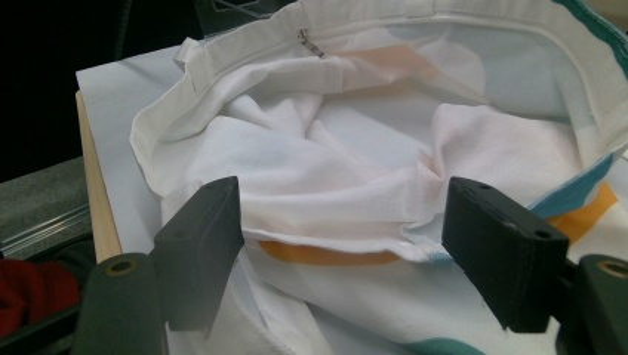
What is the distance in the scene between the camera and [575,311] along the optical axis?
0.06 metres

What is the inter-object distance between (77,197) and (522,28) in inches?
59.01

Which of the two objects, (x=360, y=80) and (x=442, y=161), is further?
(x=360, y=80)

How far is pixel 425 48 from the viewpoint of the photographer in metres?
0.26

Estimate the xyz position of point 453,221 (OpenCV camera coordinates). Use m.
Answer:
(0.041, 0.013, 0.094)

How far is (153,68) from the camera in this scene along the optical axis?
0.46 metres

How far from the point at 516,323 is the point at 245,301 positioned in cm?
13.9

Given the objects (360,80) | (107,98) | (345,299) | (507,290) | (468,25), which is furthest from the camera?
(107,98)

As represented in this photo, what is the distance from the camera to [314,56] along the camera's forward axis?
29.5 centimetres

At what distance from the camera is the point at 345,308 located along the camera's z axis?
16.3 cm

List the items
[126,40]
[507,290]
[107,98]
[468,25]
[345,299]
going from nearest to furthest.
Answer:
[507,290], [345,299], [468,25], [107,98], [126,40]

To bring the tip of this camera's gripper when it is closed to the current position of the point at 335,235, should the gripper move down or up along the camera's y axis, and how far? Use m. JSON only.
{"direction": "down", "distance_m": 0.025}

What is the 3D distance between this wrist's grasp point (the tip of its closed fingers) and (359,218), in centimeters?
6.3

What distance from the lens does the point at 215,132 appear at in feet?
0.77

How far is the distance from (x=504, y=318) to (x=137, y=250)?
218 mm

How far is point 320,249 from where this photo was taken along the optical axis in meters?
0.17

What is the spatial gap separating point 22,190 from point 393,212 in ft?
5.52

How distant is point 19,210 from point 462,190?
1637mm

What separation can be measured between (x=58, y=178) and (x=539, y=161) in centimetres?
167.1

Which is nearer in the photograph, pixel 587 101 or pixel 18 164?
pixel 587 101

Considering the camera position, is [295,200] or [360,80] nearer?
[295,200]

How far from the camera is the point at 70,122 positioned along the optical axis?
1.15 metres

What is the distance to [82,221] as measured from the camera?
1.17m

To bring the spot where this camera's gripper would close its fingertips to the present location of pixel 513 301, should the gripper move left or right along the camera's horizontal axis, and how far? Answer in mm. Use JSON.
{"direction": "right", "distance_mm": 36}

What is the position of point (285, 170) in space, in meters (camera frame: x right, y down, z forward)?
(-0.018, -0.004, 0.202)

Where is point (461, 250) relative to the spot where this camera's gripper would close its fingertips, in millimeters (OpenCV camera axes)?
(33, 15, -21)

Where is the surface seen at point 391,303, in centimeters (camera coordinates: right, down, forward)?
(3.9, 6.4, 16.1)
